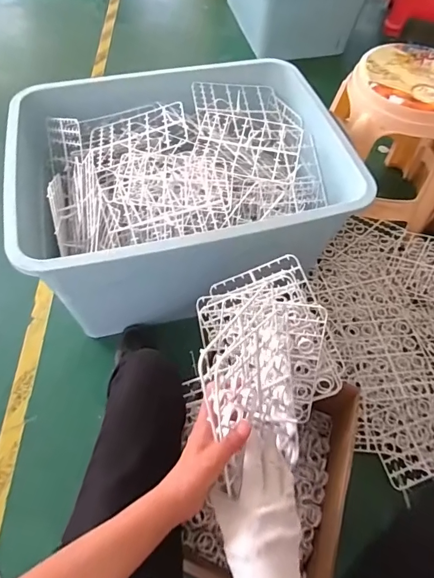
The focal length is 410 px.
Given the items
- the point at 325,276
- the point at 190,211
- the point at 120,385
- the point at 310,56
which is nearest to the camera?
the point at 120,385

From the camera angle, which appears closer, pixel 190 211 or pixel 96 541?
pixel 96 541

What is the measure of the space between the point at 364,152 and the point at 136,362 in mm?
778

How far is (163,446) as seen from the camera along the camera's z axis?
575 millimetres

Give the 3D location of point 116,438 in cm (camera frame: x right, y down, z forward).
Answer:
(-12.7, 18.2, 55.4)

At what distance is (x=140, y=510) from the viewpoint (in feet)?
1.43

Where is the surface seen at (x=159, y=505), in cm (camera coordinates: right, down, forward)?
(-5.7, 20.2, 43.4)

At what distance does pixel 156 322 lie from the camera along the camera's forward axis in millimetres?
1166

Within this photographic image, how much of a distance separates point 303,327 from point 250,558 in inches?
14.01

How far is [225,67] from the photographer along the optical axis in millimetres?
1013

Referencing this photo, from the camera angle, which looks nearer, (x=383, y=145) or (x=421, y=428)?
(x=421, y=428)

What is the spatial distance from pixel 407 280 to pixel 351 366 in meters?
0.32

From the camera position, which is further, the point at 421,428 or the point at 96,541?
the point at 421,428

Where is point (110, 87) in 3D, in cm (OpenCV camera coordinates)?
(-27.1, -51.3, 96.6)

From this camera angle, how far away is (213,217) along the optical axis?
0.80 m

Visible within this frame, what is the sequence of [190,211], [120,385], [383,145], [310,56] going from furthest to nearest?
1. [310,56]
2. [383,145]
3. [190,211]
4. [120,385]

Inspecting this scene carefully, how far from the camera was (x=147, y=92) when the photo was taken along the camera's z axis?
990 millimetres

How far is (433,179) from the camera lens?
107.9 centimetres

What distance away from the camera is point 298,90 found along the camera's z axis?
3.223 ft

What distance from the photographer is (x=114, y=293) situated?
3.328 feet

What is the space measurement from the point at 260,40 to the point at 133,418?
184.1cm

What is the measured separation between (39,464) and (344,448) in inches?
25.51

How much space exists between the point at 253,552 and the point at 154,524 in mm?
96
